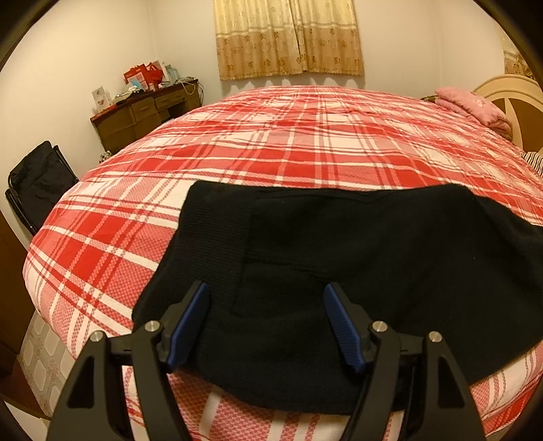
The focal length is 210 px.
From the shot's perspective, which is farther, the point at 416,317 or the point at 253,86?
the point at 253,86

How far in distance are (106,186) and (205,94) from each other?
7.843 feet

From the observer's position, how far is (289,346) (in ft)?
0.293

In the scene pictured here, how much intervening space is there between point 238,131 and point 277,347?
33.4cm

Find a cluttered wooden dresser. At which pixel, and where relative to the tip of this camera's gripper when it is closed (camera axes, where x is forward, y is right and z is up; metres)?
(146, 115), offset (1.174, -0.978, 0.985)

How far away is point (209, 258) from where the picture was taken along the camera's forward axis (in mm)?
122

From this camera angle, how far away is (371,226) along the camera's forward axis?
12.5cm

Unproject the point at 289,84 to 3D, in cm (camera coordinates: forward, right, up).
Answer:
(175.8, 24.7, 151.4)

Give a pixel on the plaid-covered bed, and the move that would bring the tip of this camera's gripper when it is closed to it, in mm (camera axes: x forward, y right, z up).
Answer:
[305, 135], offset (162, 62, 182)

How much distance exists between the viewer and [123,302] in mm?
109

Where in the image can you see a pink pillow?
[471, 105]

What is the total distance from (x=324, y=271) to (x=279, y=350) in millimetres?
51

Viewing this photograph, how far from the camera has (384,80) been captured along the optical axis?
143.1 cm

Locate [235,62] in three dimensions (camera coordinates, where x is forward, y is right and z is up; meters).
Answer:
(1.621, -0.311, 1.753)

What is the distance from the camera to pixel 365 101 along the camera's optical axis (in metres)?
0.575

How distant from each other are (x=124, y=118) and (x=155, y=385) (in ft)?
6.056

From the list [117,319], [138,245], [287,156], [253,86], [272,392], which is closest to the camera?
[272,392]

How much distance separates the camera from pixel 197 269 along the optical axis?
119mm

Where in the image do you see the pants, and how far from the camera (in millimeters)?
[339,271], 113 millimeters

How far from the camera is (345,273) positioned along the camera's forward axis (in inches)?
4.43
